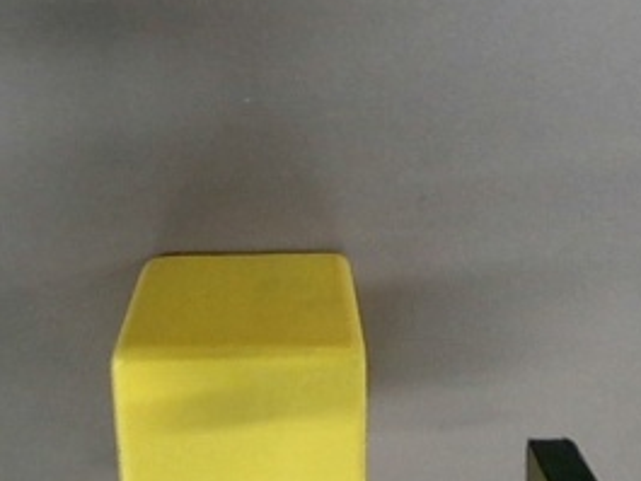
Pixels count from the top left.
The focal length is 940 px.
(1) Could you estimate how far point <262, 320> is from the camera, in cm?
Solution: The camera is 19.6cm from point <262, 320>.
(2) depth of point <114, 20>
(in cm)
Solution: The camera is 20.4cm from point <114, 20>.
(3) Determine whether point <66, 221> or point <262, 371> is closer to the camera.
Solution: Point <262, 371>, by the look of it.
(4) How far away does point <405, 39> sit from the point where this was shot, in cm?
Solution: I'd say 20.8cm.
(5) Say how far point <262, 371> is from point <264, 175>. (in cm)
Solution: Roughly 5.3cm.
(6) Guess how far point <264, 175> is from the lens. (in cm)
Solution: The camera is 21.9cm from point <264, 175>.
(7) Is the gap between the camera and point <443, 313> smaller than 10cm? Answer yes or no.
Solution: no
